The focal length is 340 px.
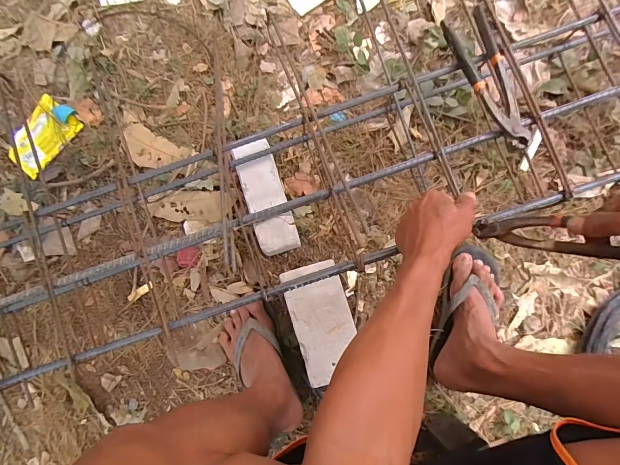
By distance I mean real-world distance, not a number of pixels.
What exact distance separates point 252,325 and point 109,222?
33.5cm

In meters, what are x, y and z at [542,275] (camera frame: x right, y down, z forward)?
(0.421, 0.081, 0.668)

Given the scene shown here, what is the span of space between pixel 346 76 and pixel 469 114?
0.233m

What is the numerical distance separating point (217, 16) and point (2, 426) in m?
0.853

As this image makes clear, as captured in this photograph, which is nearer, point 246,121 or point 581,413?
point 581,413

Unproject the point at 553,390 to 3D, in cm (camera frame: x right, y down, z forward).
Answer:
(29.4, 19.4, 43.6)

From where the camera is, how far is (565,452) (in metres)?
0.359

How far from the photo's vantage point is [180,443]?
0.216m

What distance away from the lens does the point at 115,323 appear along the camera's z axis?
0.608 meters

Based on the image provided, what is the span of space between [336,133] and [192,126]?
27.4 cm

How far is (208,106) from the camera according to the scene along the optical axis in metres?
0.657

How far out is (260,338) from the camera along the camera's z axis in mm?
581

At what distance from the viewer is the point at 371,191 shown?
0.660 m

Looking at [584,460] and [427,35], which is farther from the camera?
[427,35]

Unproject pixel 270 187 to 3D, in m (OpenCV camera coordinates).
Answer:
(-0.070, -0.075, 0.584)

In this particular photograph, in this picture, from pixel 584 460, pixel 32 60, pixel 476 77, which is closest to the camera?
pixel 584 460

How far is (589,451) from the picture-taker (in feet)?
1.143

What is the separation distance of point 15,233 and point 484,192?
87.7 centimetres

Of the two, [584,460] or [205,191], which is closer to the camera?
[584,460]

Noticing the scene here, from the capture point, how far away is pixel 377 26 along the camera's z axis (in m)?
0.683

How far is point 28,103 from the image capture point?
612mm

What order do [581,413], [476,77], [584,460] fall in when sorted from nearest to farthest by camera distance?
[584,460] < [581,413] < [476,77]

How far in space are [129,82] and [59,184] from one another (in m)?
0.230
